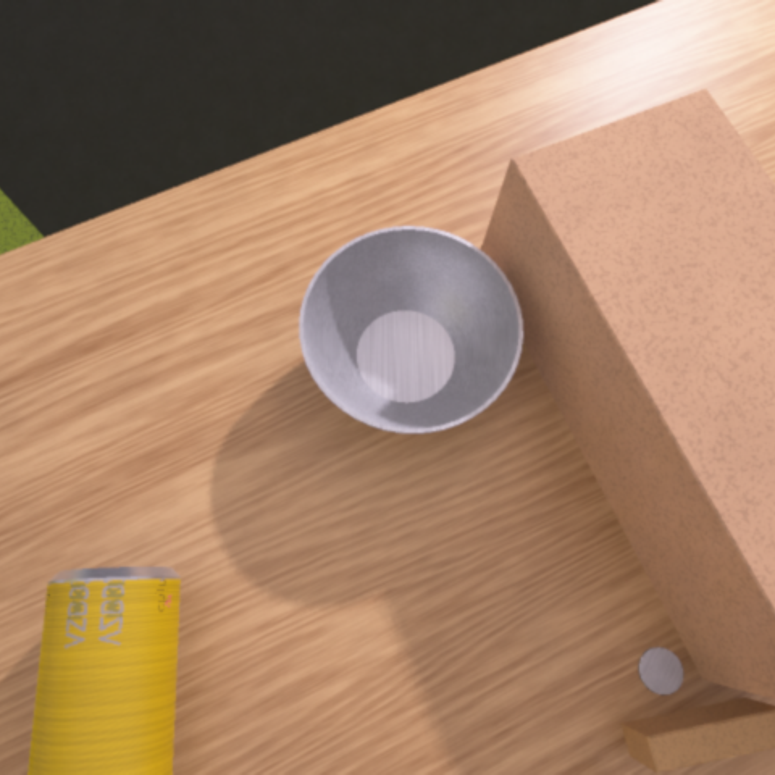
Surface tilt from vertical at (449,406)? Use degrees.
Around 36 deg.
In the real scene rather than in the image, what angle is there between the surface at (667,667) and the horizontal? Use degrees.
Around 0 deg.
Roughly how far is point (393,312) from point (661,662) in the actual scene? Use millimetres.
Around 209 millimetres.
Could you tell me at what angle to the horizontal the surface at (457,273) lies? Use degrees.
Around 61 deg.
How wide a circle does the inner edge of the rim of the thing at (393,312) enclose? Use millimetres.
Around 99 millimetres.
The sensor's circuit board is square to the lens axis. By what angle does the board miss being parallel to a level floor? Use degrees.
Around 18 deg.
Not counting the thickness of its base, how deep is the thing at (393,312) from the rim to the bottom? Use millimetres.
Around 41 millimetres.
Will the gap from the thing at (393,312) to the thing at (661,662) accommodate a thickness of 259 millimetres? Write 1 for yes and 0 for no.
0
